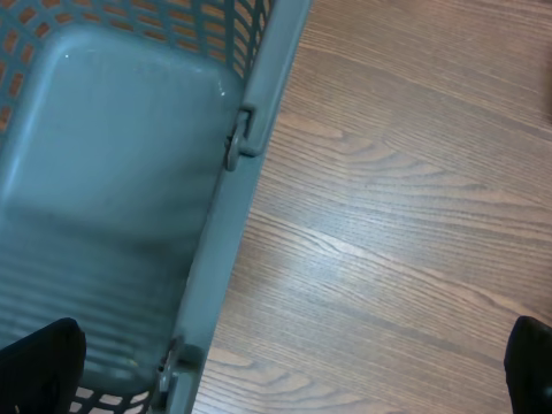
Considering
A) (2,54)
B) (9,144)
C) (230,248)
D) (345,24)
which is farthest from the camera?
(345,24)

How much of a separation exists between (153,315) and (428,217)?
1.081 feet

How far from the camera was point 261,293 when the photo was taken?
425mm

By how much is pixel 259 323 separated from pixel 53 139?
302 mm

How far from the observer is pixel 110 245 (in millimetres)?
400

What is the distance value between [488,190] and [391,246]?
0.14 meters

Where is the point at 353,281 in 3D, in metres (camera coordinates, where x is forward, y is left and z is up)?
(0.431, -0.090, -0.086)

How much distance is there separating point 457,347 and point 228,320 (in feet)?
0.88

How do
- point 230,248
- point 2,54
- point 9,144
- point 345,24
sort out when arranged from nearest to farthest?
point 230,248 → point 2,54 → point 9,144 → point 345,24

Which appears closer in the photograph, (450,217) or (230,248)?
(230,248)

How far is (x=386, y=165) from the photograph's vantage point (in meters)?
0.44

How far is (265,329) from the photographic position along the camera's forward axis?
423 millimetres

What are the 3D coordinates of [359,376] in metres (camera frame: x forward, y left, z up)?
(0.424, -0.096, -0.194)

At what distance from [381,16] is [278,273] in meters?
0.34

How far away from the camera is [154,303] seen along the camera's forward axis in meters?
0.40

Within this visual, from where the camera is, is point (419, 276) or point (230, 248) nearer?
point (230, 248)

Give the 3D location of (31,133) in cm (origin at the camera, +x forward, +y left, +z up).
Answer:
(40.4, 26.4, 7.9)

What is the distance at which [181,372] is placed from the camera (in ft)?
0.46

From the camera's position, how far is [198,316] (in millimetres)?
150

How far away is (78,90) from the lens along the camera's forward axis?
410mm

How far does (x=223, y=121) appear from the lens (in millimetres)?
415

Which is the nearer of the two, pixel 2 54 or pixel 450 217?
pixel 2 54

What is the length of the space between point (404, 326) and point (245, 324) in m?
0.18
